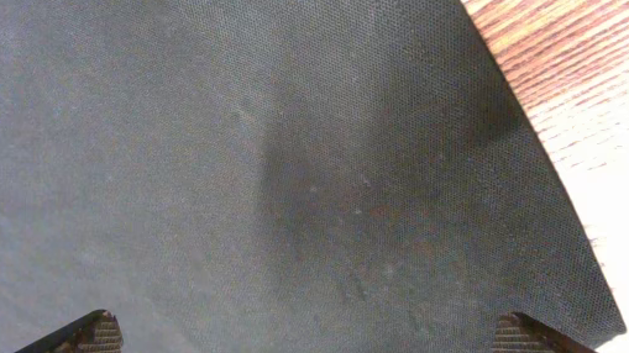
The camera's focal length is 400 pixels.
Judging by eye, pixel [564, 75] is 11.8 centimeters from the camera.
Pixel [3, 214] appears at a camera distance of 21.2 centimeters.
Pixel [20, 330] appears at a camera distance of 26.0 centimeters.
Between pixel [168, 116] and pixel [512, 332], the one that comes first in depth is pixel [512, 332].
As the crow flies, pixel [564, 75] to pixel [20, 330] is 33.2 centimeters.
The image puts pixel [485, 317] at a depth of 16.1 centimeters.
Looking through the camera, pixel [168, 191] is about 17.6 centimeters away.
